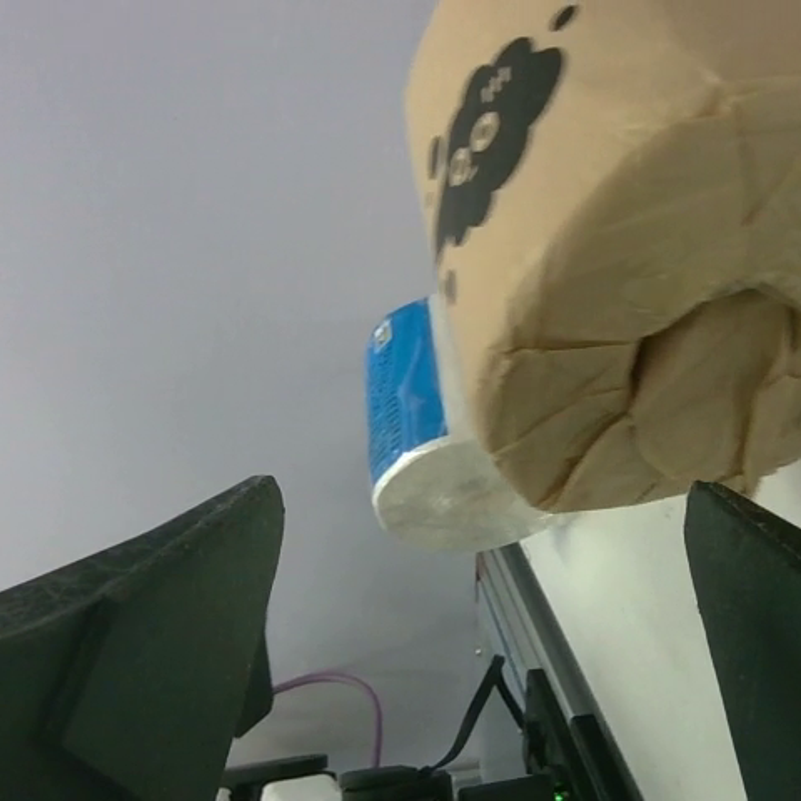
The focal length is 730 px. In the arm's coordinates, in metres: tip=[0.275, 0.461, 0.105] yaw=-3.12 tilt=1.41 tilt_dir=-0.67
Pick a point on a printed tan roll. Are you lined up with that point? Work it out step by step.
Printed tan roll: at (688, 162)
Spot straight below the gripper: (656, 476)
Offset right in the image ≈ 0.037 m
Offset up in the image ≈ 0.060 m
Image right, in the arm's axes = (cos(yaw), sin(yaw)) = (cos(-3.12), sin(-3.12)) = (-1.000, -0.022)
Image up, in the arm's axes = (-sin(yaw), cos(yaw)) = (0.022, -1.000)
Move = offset right · image right + offset up · image up = 0.037 · (-1.000, -0.022) + 0.060 · (0.022, -1.000) = (-0.036, -0.061) m
Target = tip + move = (0.275, 0.461) + (-0.036, -0.061) = (0.239, 0.400) m
Distance to move = √((-0.036)² + (-0.061)²) = 0.071 m
Lined up (within 0.02 m)? 0.071 ≥ 0.02, so no
